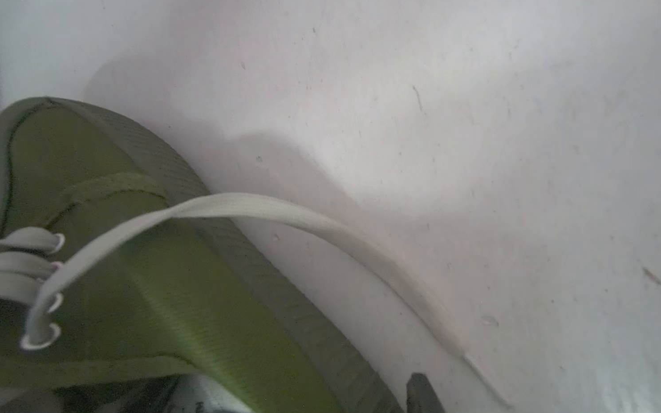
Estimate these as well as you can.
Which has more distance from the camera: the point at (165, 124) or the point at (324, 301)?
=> The point at (165, 124).
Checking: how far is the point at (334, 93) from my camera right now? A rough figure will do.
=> 12 centimeters.
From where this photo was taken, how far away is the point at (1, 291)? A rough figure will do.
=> 10 centimeters.
